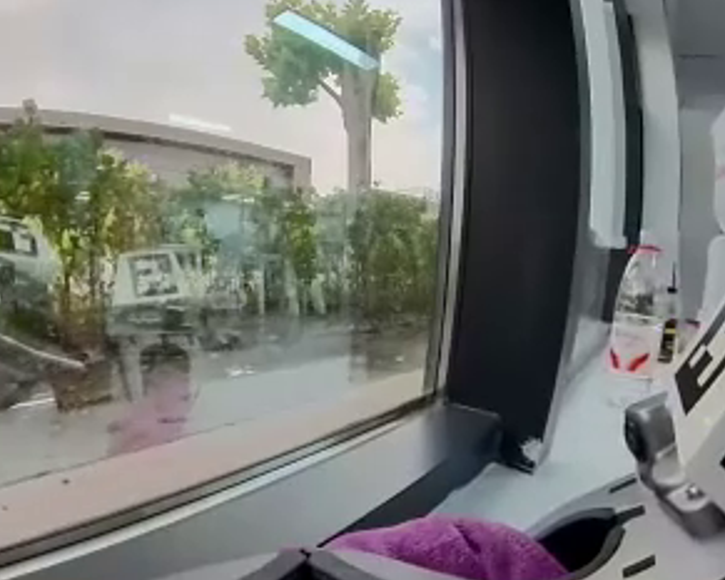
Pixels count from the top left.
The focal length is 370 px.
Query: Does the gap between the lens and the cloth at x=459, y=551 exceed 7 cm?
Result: yes
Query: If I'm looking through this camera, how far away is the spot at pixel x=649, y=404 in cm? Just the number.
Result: 12.3
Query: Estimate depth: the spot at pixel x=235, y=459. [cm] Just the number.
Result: 22.5
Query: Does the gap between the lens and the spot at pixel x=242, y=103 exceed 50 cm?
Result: no
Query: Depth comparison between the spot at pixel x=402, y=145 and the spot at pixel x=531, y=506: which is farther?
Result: spot at pixel x=402, y=145
